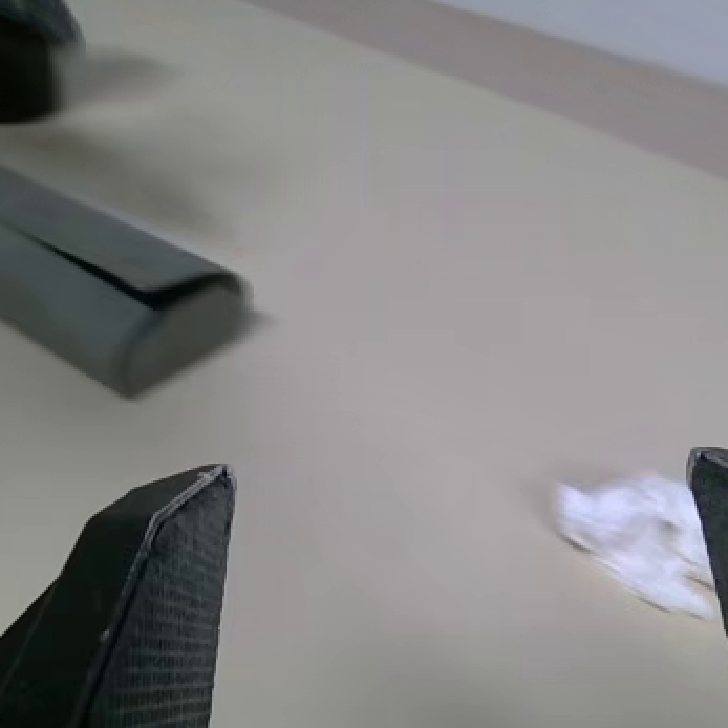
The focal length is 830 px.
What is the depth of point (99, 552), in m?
0.07
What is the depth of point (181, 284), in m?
0.29
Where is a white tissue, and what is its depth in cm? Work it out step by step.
Pixel: (636, 527)
Opposite edges: (628, 480), (640, 597)
Span in pixels = √((640 − 628)² + (597 − 480)²) = 118 px
Real span ≈ 3.4 cm
Depth = focal length × real span / span in pixels = 830 × 3.4 / 118 = 23.9 cm
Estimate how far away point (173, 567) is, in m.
0.08
